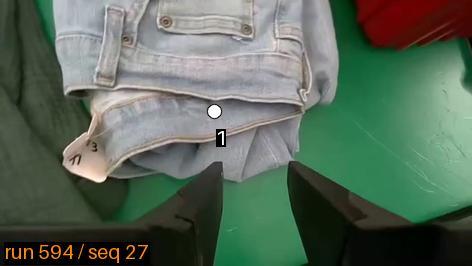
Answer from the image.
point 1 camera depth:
18.6 centimetres
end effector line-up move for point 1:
left: 2.6 centimetres; up: 0.7 centimetres
